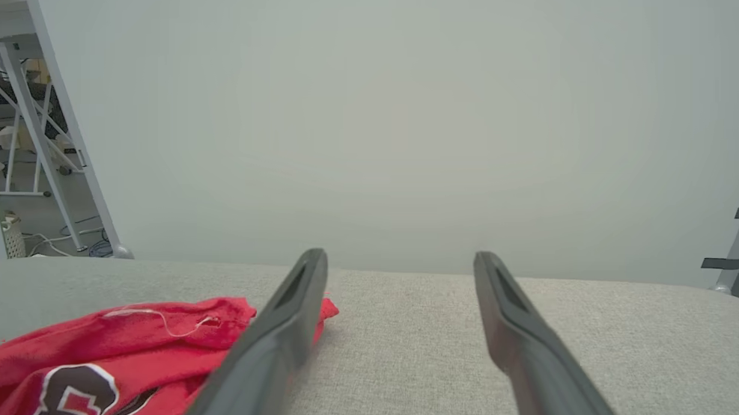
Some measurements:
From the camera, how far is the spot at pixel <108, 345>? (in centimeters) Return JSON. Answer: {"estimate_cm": 22.8}
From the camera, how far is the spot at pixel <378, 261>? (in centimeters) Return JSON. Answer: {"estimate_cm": 69.7}
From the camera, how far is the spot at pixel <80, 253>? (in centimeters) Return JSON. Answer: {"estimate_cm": 135.6}
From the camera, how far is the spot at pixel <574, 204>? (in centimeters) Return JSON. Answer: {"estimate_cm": 58.3}
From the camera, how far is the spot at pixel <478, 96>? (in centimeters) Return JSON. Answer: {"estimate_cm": 55.0}
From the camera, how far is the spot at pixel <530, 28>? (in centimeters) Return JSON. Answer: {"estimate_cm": 50.1}
